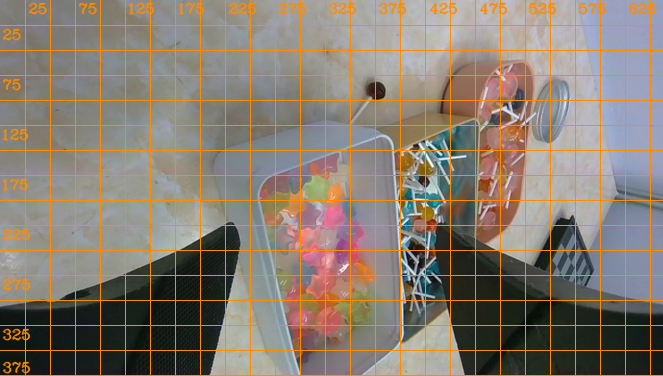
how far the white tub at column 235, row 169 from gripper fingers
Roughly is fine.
My estimate: 76 millimetres.
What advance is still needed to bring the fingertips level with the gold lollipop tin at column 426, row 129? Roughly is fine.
128 millimetres forward.
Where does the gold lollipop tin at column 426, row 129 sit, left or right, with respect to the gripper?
right
